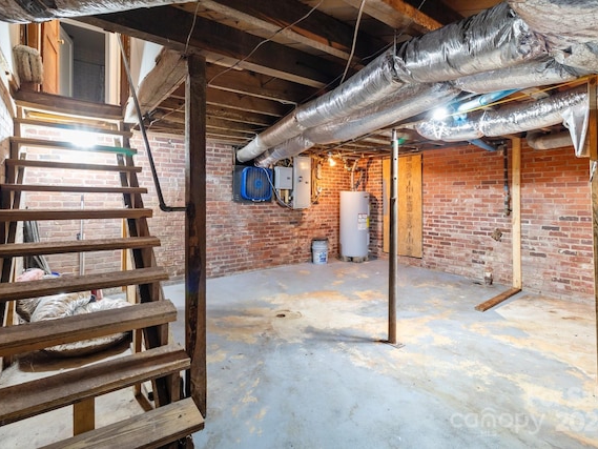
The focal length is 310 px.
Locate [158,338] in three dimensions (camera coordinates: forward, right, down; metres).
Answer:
(1.76, -0.79, 0.64)

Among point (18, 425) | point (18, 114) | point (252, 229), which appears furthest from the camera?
point (252, 229)

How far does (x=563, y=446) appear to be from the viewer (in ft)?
5.25

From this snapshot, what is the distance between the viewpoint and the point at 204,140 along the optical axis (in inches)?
75.8

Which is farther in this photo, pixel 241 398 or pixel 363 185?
pixel 363 185

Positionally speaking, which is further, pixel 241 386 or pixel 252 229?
pixel 252 229

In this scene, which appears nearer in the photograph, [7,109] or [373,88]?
[373,88]

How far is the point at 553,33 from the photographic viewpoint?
1.09 metres

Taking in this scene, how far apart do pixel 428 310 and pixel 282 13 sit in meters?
3.15

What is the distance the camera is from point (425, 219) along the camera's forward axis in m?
5.52

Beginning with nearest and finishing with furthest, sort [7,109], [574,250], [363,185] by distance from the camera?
[7,109] < [574,250] < [363,185]

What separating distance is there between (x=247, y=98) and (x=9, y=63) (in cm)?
186

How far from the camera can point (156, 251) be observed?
4422 mm

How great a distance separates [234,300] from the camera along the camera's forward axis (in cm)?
391

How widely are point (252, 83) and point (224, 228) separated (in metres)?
2.76

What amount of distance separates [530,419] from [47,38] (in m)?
6.14

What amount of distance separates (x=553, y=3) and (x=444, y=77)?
2.40ft

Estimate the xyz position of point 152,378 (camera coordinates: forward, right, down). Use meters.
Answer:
(1.52, -0.70, 0.74)

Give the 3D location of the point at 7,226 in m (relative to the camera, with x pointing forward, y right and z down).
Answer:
(2.04, -1.88, 0.01)

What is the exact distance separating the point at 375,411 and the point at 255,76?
2.78 m

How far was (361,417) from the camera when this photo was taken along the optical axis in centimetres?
181

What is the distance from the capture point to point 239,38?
2.04 meters

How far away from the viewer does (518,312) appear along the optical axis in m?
3.43
